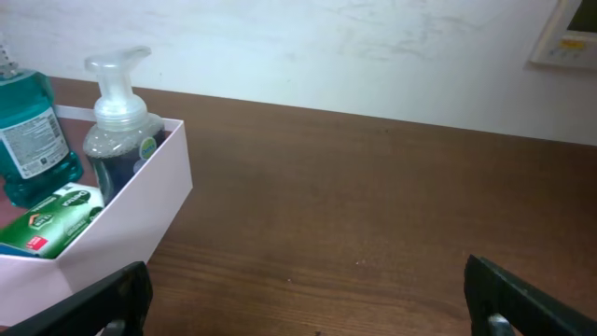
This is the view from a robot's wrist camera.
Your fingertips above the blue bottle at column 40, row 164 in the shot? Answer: No.
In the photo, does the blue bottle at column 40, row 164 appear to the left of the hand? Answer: Yes.
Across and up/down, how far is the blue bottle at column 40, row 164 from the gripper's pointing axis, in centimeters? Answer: Left by 26.6 centimeters, down by 5.5 centimeters.
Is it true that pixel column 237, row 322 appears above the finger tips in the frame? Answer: No.
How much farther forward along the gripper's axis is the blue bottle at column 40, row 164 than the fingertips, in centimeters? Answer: Roughly 20.9 centimeters.
